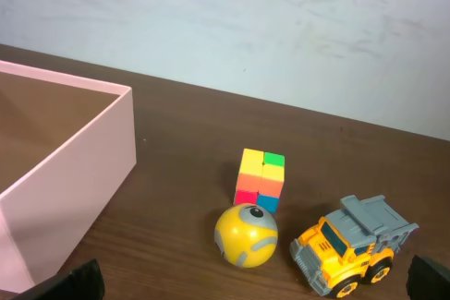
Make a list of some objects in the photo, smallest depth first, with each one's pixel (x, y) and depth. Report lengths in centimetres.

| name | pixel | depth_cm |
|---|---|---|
| yellow toy dump truck | [356, 243] | 24.6 |
| yellow ball | [246, 234] | 25.1 |
| colorful puzzle cube | [261, 179] | 32.0 |

